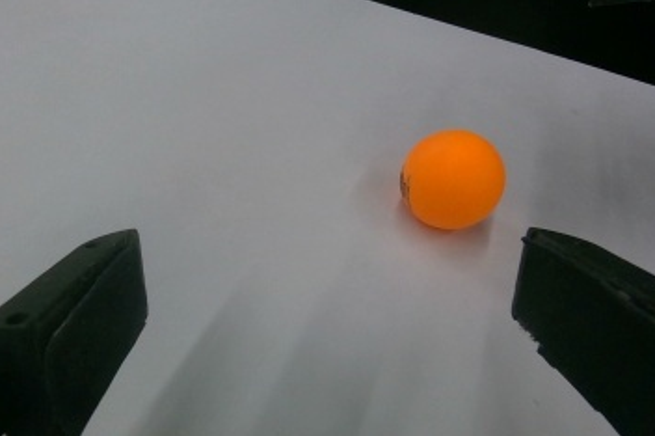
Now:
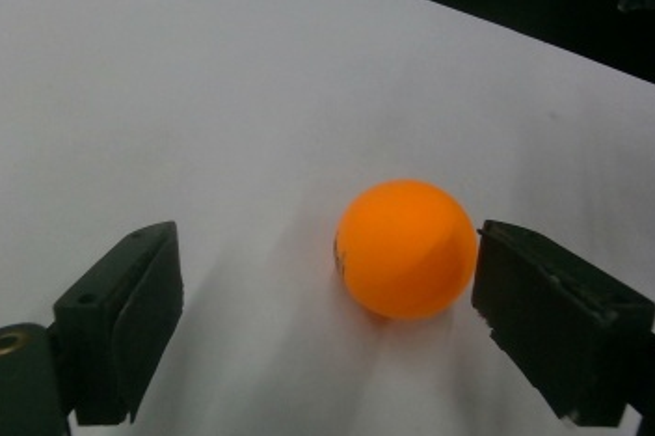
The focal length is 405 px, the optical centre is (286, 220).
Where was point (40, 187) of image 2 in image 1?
[186, 147]
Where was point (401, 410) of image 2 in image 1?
[453, 293]
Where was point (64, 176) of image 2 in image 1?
[201, 141]
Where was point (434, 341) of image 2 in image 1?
[476, 255]
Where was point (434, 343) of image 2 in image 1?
[476, 256]
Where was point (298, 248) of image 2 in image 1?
[371, 192]
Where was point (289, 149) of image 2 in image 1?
[359, 131]
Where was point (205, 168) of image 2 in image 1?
[298, 140]
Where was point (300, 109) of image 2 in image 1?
[365, 104]
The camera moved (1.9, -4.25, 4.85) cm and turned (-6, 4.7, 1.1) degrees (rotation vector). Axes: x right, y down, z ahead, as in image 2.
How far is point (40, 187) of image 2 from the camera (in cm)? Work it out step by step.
Same point in image 1: (186, 147)
Lens distortion: small
Corrected for the turn = (186, 147) rotated by (6, -4.7, -1.1) degrees = (145, 102)
Disparity in x = 145 - 40 = 105 px
Pixels from centre = 145 - 286 = -141 px
Depth = (focal length * move right - pixels from centre * move ahead) / disparity = (405 * 1.9 - (-141) * 4.85) / 105 = (769.5 - (-683.85)) / 105 = 1453.35 / 105 = 13.8 cm
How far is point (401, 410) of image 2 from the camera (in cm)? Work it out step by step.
Same point in image 1: (453, 293)
Lens distortion: small
Corrected for the turn = (453, 293) rotated by (6, -4.7, -1.1) degrees = (414, 246)
Disparity in y = 246 - 410 = -164 px
Pixels from centre = 246 - 220 = 26 px
Depth = (focal length * move down - pixels from centre * move ahead) / disparity = (405 * (-4.25) - 26 * 4.85) / (-164) = (-1721.25 - 126.1) / (-164) = -1847.35 / (-164) = 11.3 cm
